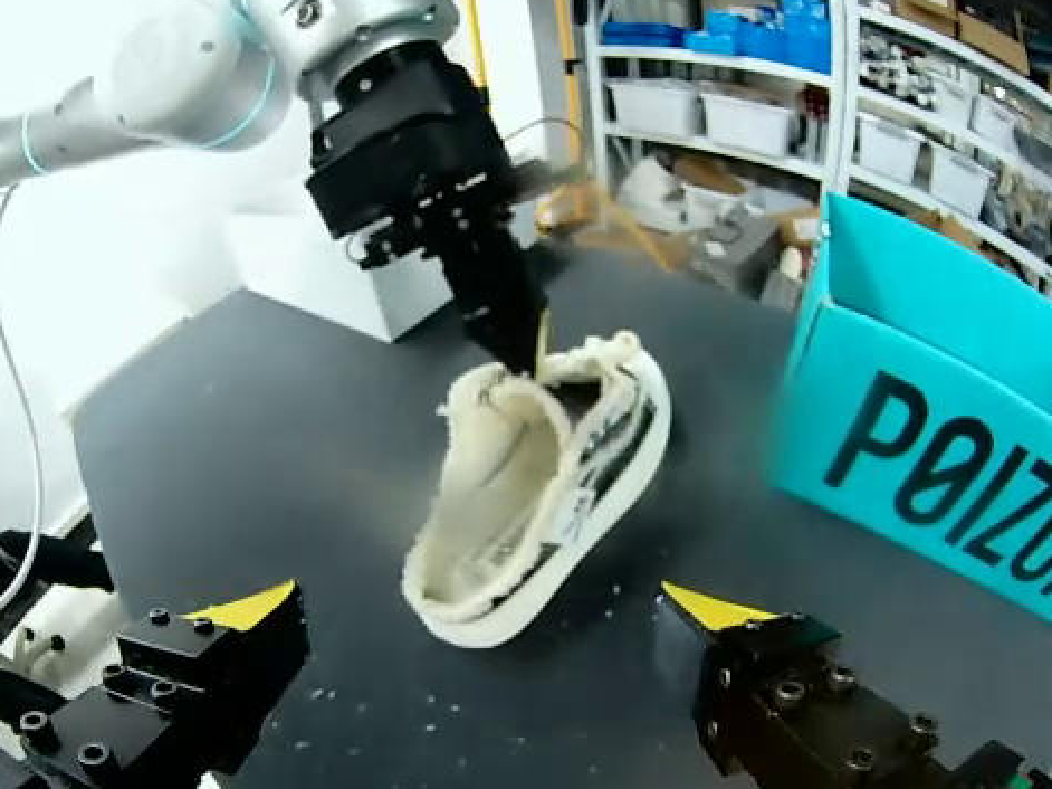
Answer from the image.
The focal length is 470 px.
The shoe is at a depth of twenty-six centimetres.
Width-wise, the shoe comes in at twelve centimetres.
